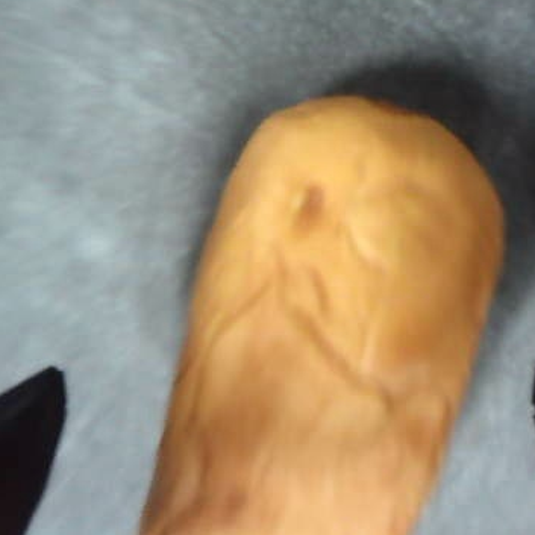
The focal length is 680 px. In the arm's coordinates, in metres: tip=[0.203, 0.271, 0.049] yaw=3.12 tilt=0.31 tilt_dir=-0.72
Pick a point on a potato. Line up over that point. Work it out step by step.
Potato: pixel (331, 362)
Going straight down, the gripper lands at: (302, 387)
Gap right in the image ~ 0.010 m
Gap up in the image ~ 0.014 m
Image right, in the arm's axes = (cos(yaw), sin(yaw)) = (cos(3.12), sin(3.12)) = (-1.000, 0.022)
Image up, in the arm's axes = (-sin(yaw), cos(yaw)) = (-0.022, -1.000)
Move = gap right * image right + gap up * image up = 0.010 * (-1.000, 0.022) + 0.014 * (-0.022, -1.000) = (-0.010, -0.014) m
Goal = tip + move = (0.203, 0.271) + (-0.010, -0.014) = (0.193, 0.257) m
Length of the move = sqrt((-0.010)**2 + (-0.014)**2) = 0.017 m
Already lined up (within 0.02 m)? 0.017 < 0.02, so yes
